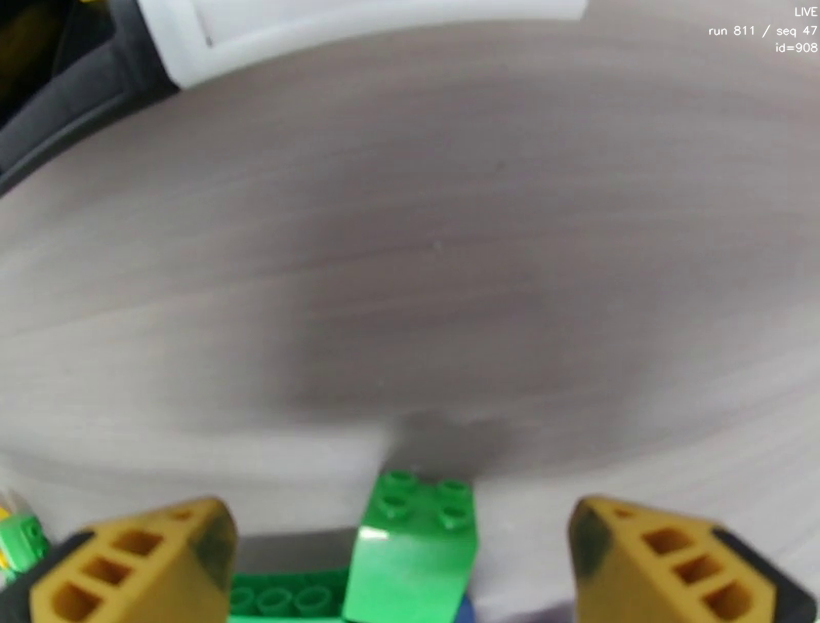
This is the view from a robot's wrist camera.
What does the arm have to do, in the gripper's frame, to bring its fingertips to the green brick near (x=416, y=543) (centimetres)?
right by 0.0 centimetres / down by 1.0 centimetres / forward by 0.2 centimetres
